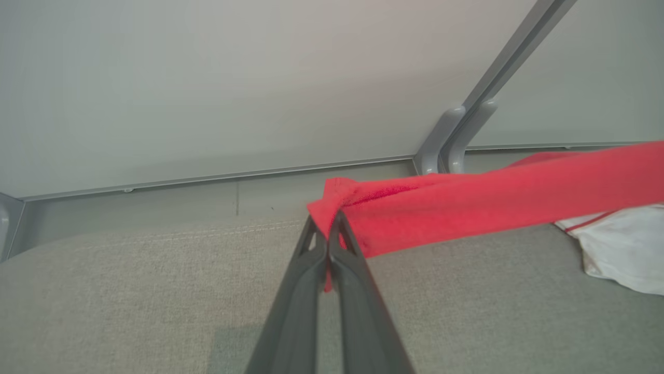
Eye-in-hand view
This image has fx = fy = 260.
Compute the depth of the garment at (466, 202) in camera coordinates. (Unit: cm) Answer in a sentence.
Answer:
From where the picture was taken, the garment at (466, 202) is about 14.9 centimeters away.
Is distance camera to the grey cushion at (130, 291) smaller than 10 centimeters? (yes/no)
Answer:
no
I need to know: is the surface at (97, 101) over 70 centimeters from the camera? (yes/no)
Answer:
no
